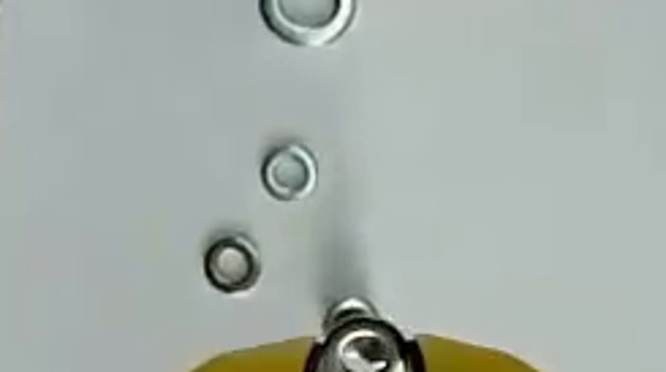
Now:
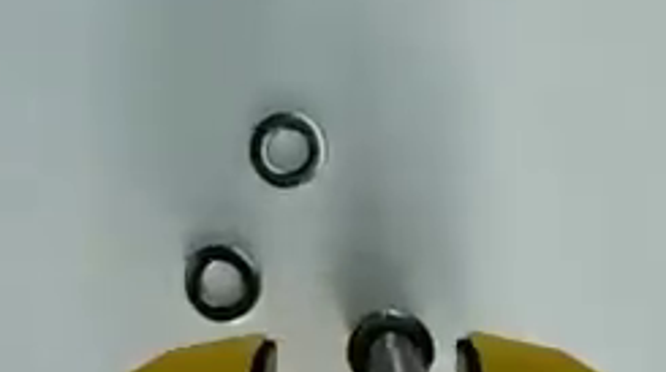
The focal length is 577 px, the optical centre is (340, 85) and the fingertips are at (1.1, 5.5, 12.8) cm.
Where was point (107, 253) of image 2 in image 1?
[139, 239]
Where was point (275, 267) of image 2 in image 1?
[273, 259]
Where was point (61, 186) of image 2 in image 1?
[103, 185]
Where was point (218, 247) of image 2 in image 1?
[230, 238]
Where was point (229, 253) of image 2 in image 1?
[238, 244]
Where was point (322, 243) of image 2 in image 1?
[310, 244]
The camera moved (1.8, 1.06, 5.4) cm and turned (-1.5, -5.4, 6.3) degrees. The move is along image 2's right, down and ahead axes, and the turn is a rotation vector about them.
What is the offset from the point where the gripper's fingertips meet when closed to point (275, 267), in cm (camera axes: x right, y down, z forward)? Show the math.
Match in image 1: (273, 259)
Lens distortion: small
Without the rotation = (273, 259) rotated by (1.5, 5.4, -6.3) degrees = (346, 245)
Disparity in x = 346 − 275 = 71 px
Pixels from centre = 346 − 340 = 6 px
Depth = (focal length × move right − pixels from centre × move ahead) ÷ disparity = (577 × 1.8 − 6 × 5.4) ÷ 71 = (1038.6 − 32.4) ÷ 71 = 1006.2 ÷ 71 = 14.2 cm
Right of the camera ≈ -1.6 cm
Down from the camera ≈ 4.7 cm
From the fingertips = (right, down, depth) − fingertips = (-1.6, 4.7, 14.2) − (1.1, 5.5, 12.8) = (-2.7, -0.8, 1.4) cm
Between the fingers? maybe
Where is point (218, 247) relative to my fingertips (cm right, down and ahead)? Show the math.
Match in image 1: (230, 238)
Lens distortion: small
Without the rotation = (230, 238) rotated by (1.5, 5.4, -6.3) degrees = (302, 228)
Disparity in x = 302 − 218 = 84 px
Pixels from centre = 302 − 340 = -38 px
Depth = (focal length × move right − pixels from centre × move ahead) ÷ disparity = (577 × 1.8 − (-38) × 5.4) ÷ 84 = (1038.6 − (-205.2)) ÷ 84 = 1243.8 ÷ 84 = 14.8 cm
Right of the camera ≈ -3.2 cm
Down from the camera ≈ 4.3 cm
From the fingertips = (right, down, depth) − fingertips = (-3.2, 4.3, 14.8) − (1.1, 5.5, 12.8) = (-4.3, -1.2, 2.0) cm
Between the fingers? no
